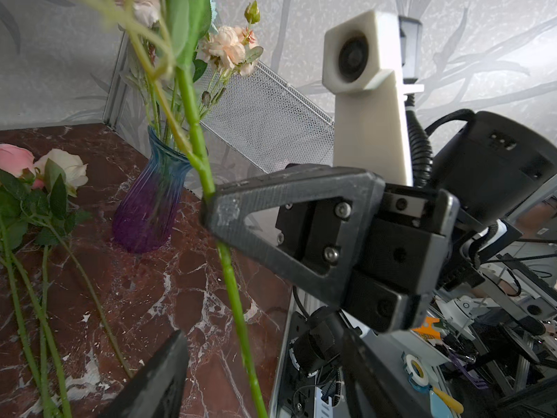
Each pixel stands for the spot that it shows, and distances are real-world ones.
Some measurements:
Determine the distance from point column 123, row 365 to point column 339, row 67. A rough figure will do.
Roughly 41 centimetres
How far is point column 123, row 365 from me, looking through this camera? A rough figure will do.
Roughly 30 centimetres
Depth of point column 281, row 193 from the viewer? A rough figure will do.
Roughly 10 centimetres
Hey, which is nearer the camera, point column 135, row 315 or point column 530, row 95?
Point column 135, row 315
camera to point column 93, row 318 longer than camera to point column 270, row 36?
No
Find the distance between point column 270, row 36 and point column 530, row 95. A rough figure will do.
Roughly 59 centimetres
